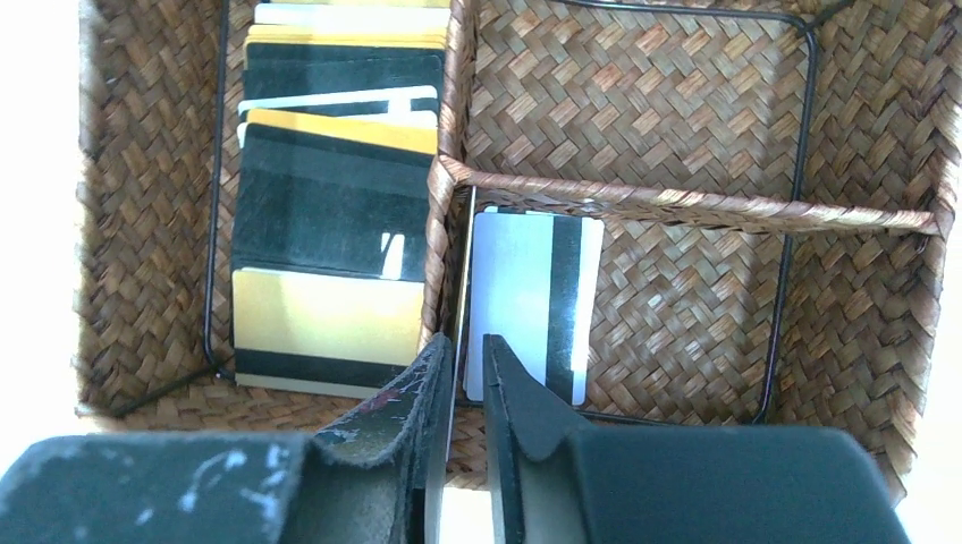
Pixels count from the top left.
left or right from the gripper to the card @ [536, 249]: right
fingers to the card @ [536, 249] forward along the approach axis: 3 inches
